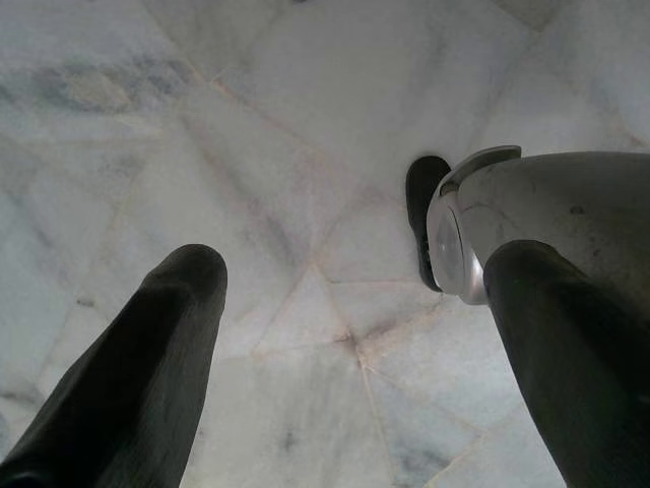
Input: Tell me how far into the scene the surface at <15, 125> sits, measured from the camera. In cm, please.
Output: 62.1 centimeters
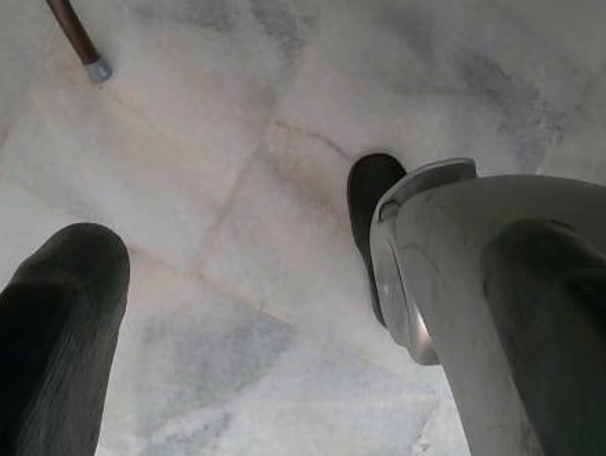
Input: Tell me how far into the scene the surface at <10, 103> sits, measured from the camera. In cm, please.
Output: 59.9 centimeters
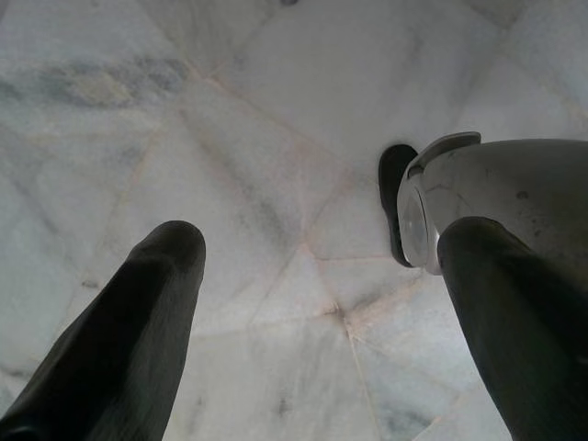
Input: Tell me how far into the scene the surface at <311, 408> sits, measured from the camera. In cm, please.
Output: 63.9 centimeters
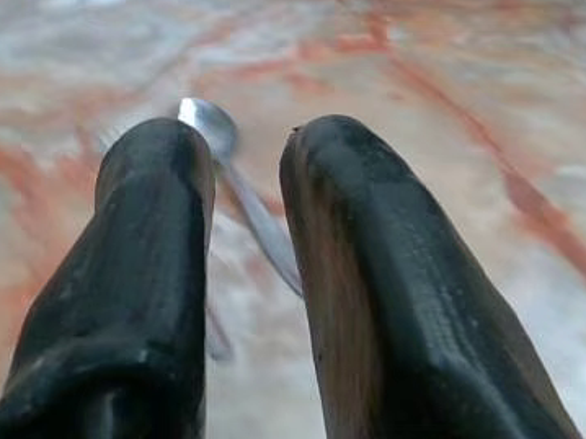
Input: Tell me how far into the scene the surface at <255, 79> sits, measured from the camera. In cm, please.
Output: 48.5 centimeters
